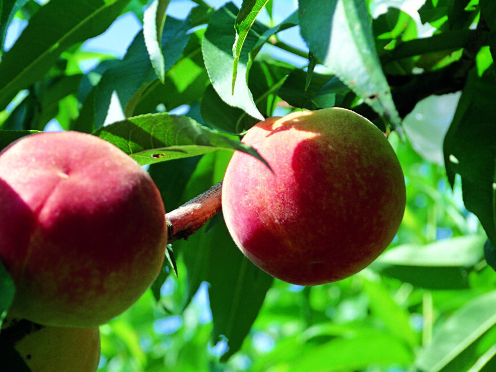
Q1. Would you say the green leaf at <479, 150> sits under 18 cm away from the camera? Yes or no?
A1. no

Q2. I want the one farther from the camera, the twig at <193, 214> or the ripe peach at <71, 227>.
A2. twig

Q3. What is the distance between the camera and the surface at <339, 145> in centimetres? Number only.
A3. 36.2

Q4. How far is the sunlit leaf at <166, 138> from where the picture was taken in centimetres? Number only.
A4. 32.7

